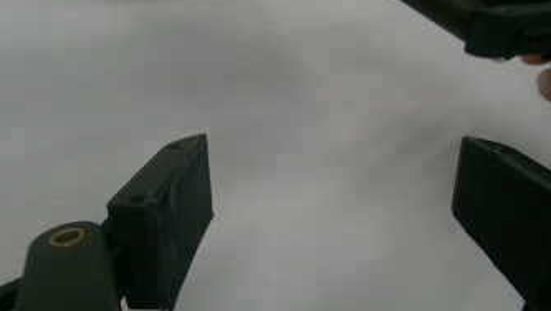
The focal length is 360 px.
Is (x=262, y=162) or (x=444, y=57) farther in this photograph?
(x=444, y=57)

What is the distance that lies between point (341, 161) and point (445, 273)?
3.84 inches

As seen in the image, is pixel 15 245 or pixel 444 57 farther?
pixel 444 57

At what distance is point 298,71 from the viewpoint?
0.24 meters

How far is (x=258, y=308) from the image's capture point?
16.2 cm

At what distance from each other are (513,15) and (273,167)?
0.14m

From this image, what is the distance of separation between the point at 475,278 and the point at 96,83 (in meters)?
0.26

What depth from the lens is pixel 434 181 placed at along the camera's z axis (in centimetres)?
25.6

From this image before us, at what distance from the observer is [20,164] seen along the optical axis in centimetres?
14.8

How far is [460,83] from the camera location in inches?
13.36

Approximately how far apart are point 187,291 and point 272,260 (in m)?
0.04

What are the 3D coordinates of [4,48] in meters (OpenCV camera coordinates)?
(-0.121, -0.048, 0.166)

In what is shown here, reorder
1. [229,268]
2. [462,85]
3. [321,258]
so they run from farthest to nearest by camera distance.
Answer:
[462,85] → [321,258] → [229,268]

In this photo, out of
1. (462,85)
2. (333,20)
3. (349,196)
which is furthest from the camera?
(462,85)

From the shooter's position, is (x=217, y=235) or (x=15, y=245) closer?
(x=15, y=245)

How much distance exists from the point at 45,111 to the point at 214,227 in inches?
3.52

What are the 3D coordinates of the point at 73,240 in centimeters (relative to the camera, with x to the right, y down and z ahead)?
(-3.8, 1.6, 7.1)

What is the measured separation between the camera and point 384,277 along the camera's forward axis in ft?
0.66

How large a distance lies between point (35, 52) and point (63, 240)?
137mm

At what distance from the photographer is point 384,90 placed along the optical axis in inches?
10.99

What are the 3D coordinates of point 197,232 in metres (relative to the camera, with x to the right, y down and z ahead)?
(-0.020, 0.020, 0.095)

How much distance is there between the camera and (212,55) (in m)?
0.22

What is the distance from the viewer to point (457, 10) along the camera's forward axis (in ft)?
0.52
